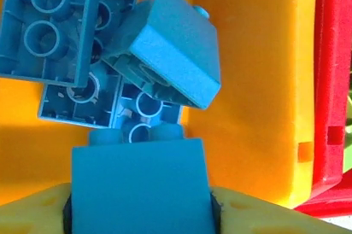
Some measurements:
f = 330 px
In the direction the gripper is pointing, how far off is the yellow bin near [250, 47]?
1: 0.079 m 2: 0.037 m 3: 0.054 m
3
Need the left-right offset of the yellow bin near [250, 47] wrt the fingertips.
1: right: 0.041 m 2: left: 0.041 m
1
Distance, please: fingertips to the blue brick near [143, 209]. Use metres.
0.020 m
